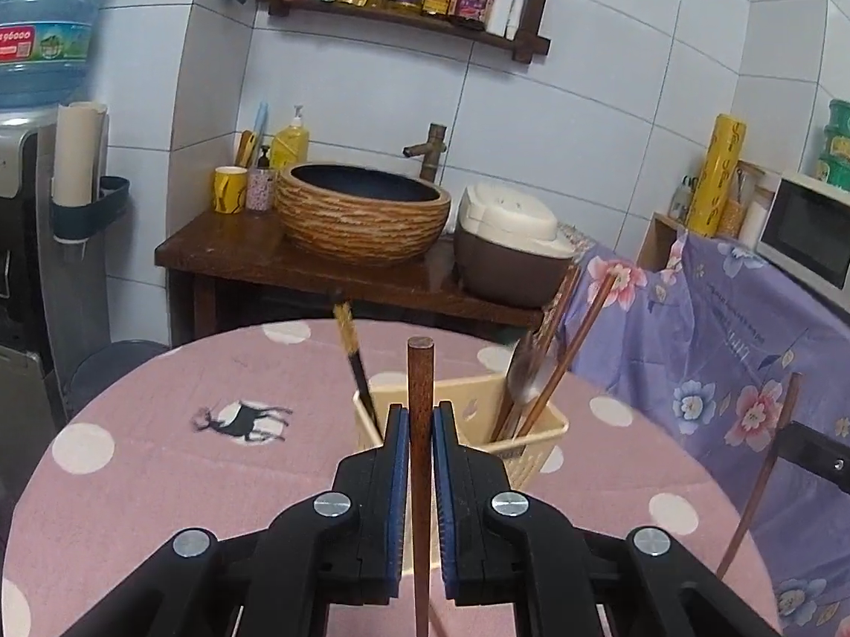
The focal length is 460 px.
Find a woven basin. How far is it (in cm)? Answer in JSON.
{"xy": [364, 211], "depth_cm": 82.8}
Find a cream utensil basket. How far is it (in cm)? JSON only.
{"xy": [539, 441], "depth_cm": 29.8}
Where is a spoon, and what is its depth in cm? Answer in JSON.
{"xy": [524, 382], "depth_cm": 33.3}
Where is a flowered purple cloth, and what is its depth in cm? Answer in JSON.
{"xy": [755, 360], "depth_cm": 80.5}
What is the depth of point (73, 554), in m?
0.244
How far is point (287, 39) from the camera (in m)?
1.042
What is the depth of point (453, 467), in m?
0.091
